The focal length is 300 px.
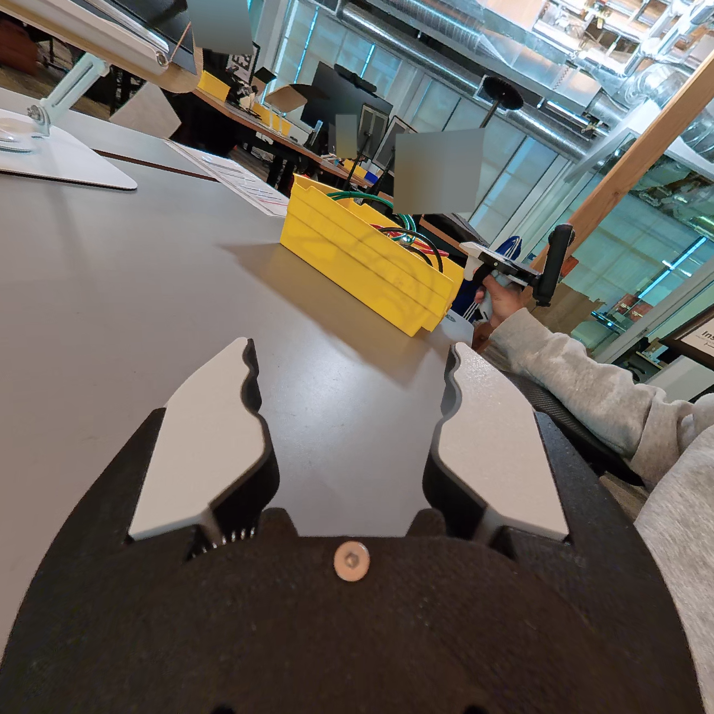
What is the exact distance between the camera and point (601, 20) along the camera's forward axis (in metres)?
2.95

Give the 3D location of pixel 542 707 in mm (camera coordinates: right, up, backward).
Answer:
(23, -43, -37)

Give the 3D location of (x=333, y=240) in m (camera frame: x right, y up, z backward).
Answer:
(-0.035, 0.175, -0.449)

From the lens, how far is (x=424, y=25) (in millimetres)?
4299

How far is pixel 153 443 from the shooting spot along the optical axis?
0.249ft

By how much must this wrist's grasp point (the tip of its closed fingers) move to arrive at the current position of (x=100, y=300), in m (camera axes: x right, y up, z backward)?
(-0.181, 0.031, -0.069)

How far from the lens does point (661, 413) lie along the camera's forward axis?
0.35m

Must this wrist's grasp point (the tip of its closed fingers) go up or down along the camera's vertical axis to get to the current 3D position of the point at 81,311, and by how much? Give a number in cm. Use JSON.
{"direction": "up", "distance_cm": 2.1}

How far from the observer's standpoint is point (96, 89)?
302.4cm

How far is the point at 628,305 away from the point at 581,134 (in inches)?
110.25

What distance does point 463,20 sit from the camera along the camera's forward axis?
3.96 metres

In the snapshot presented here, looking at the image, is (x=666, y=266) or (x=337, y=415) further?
(x=666, y=266)

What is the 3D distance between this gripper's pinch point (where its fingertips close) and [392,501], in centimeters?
12.6

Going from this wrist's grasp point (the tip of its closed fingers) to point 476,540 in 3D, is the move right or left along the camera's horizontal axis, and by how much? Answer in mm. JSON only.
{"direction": "right", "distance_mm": 28}

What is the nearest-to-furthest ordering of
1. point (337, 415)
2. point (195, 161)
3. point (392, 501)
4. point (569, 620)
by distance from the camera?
point (569, 620) → point (392, 501) → point (337, 415) → point (195, 161)

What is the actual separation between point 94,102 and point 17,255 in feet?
15.17

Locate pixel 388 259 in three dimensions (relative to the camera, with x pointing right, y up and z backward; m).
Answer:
(0.045, 0.139, -0.425)

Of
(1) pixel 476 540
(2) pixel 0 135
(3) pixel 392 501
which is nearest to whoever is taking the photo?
(1) pixel 476 540

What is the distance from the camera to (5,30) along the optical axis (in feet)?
8.44

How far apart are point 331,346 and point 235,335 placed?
0.10 meters

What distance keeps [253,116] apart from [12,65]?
236.2 centimetres

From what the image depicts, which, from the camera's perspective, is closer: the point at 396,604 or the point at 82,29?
the point at 396,604

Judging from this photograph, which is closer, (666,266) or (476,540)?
(476,540)

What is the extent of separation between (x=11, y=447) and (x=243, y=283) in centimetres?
23.8

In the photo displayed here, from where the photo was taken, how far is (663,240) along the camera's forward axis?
16.175 ft

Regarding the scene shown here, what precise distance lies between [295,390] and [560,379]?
39.0 centimetres

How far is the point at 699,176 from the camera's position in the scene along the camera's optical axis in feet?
11.82
